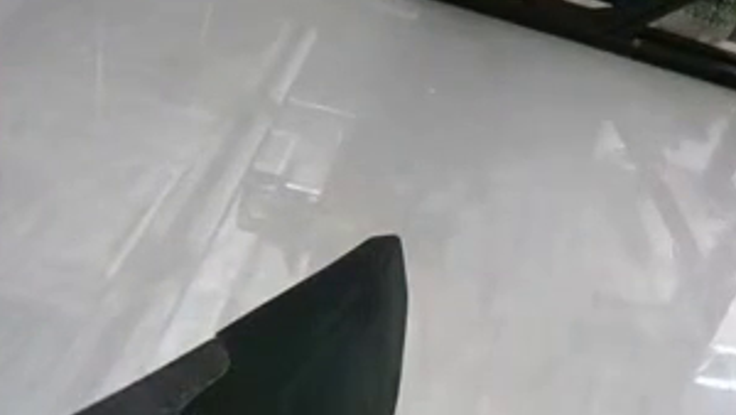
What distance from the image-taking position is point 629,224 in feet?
1.56

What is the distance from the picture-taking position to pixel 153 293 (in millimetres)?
341

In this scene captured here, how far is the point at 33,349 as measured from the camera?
0.30 m

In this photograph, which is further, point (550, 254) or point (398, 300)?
point (550, 254)

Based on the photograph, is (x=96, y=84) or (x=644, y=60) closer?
(x=96, y=84)

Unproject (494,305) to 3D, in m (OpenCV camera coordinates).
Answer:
(0.062, 0.047, 0.384)

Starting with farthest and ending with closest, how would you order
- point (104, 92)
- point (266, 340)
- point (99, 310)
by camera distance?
point (104, 92) > point (99, 310) > point (266, 340)

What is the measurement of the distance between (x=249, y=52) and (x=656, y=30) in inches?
16.97

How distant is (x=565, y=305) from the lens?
395 millimetres

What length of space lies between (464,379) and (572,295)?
0.09 meters

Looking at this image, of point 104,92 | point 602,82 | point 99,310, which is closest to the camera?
point 99,310

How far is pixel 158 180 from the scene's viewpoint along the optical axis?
1.330ft

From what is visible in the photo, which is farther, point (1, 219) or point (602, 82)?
point (602, 82)

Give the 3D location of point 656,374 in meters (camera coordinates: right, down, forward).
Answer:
(0.136, 0.080, 0.366)

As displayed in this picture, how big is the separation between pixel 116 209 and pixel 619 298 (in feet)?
0.81

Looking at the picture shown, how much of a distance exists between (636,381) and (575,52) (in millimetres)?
444

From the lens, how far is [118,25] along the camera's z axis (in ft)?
1.76

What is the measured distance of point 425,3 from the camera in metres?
0.75

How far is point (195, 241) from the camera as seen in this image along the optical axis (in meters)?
0.37

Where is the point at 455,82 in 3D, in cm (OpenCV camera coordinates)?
(6.7, -9.5, 60.0)

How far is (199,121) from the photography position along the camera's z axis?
459mm

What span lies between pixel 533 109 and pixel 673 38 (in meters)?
0.27

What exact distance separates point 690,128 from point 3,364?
533 mm
